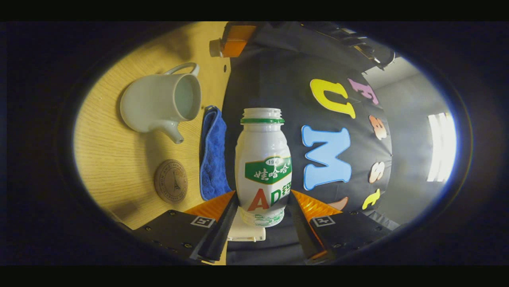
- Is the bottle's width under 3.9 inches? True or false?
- true
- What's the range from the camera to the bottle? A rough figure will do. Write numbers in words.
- four inches
